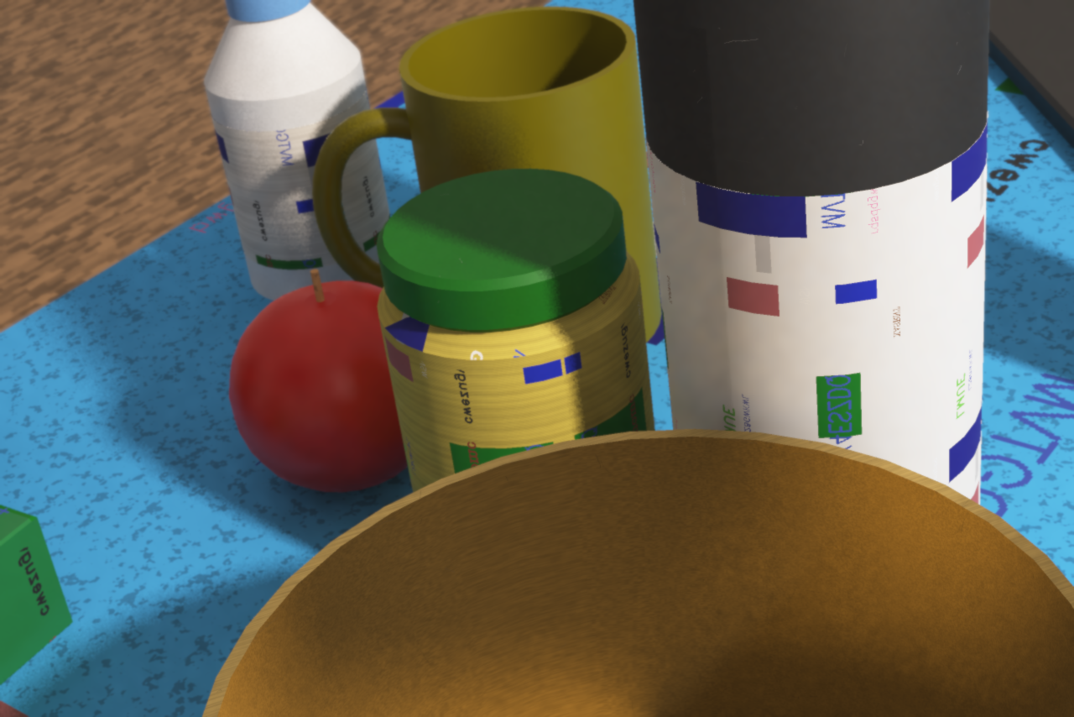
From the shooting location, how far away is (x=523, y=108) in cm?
53.8

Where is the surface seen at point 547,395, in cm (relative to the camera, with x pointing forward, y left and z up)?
(43.4, -0.3, -0.9)

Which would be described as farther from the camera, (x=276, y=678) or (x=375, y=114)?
(x=375, y=114)

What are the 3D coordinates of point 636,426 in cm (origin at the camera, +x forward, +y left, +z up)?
(45.9, -2.6, -1.8)

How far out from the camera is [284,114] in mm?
614

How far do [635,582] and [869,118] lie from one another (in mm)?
125

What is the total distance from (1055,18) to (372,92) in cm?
187.1

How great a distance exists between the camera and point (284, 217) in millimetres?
636

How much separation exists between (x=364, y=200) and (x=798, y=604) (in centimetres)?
29.6

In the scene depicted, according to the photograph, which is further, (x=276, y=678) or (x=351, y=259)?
(x=351, y=259)

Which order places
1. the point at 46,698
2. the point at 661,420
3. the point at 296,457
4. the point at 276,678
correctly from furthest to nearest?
the point at 661,420, the point at 296,457, the point at 46,698, the point at 276,678

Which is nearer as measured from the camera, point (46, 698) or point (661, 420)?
point (46, 698)

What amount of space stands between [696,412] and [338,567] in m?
0.095

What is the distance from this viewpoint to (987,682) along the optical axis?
0.370 meters

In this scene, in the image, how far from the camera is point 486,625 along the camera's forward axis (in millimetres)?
405

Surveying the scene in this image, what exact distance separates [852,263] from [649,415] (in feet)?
0.364

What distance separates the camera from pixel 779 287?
0.374 metres

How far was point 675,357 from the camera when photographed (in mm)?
412

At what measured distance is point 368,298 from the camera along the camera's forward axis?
20.85 inches

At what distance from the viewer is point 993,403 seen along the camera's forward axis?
54.9 cm

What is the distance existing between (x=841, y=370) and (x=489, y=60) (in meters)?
0.262

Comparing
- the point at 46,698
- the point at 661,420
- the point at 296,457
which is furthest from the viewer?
the point at 661,420

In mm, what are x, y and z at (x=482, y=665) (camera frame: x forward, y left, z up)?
(410, 13, -72)
